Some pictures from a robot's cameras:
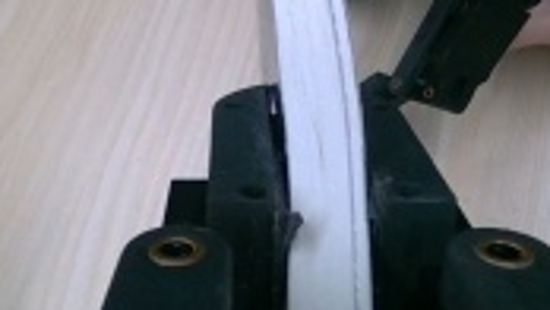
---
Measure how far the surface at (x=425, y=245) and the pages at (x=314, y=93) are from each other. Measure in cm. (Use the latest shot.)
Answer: 2.2
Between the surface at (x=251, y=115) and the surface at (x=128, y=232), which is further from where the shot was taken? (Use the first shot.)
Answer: surface at (x=128, y=232)
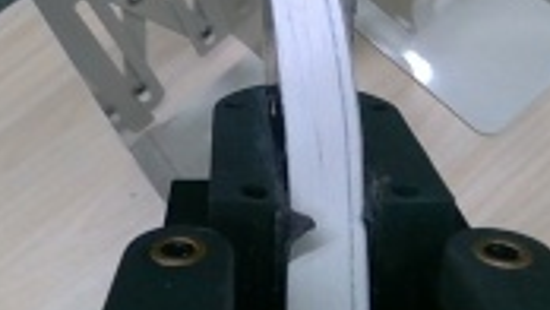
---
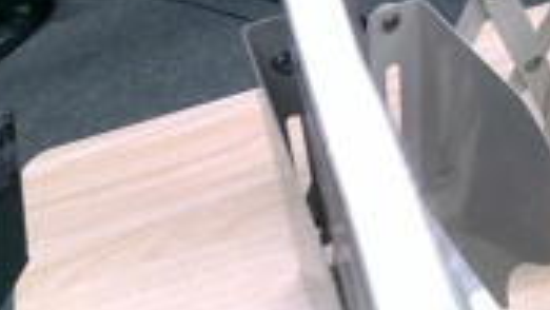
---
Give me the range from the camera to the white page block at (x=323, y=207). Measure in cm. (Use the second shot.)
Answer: 8.1
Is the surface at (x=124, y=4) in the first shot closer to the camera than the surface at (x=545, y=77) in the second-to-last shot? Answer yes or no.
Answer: No
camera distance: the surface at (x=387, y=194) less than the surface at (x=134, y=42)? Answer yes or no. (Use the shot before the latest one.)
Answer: Yes
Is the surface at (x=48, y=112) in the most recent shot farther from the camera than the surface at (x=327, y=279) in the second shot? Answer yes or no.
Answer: Yes
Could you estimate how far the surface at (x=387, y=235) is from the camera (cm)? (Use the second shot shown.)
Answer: 8.2
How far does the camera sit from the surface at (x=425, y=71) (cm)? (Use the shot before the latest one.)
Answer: 38.2
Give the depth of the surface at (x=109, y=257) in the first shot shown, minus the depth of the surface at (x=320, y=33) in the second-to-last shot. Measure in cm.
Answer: 27.2
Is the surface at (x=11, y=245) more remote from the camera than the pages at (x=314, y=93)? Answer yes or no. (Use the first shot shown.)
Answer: Yes
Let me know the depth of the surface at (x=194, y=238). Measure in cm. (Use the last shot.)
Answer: 40.8
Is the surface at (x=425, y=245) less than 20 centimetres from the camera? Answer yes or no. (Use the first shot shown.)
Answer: Yes
